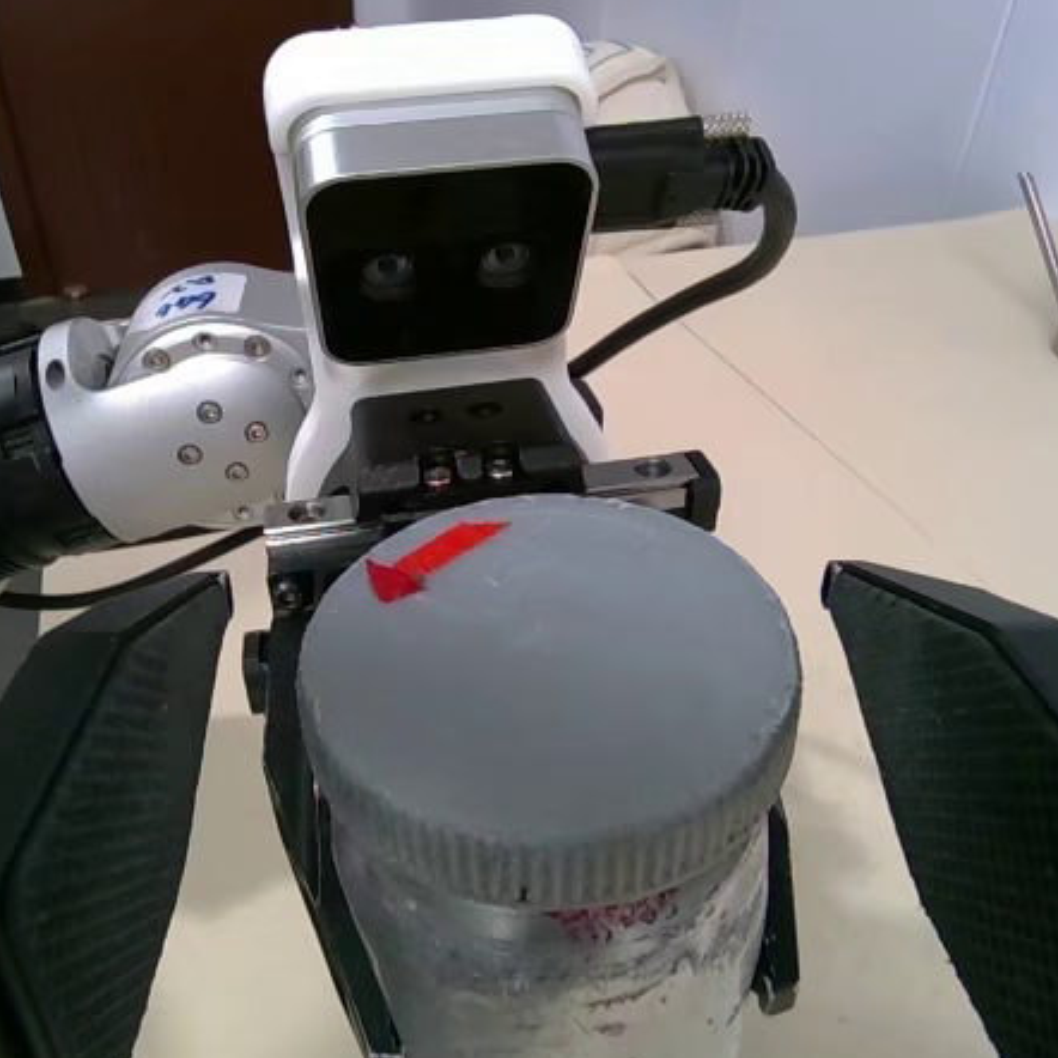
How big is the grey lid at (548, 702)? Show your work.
True size ≈ 4.7 cm
Opposite edges: (300, 702), (798, 702)
Size in the image = 798 − 300 = 498 px
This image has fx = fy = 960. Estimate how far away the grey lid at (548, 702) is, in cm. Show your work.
Distance = focal length × true size / size in the image = 960 × 4.7 / 498 = 9.1 cm
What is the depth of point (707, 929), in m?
0.092
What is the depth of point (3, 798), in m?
0.062
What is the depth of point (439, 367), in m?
0.170
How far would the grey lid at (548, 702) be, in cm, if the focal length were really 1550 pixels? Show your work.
Distance = focal length × true size / size in the image = 1550 × 4.7 / 498 = 14.6 cm
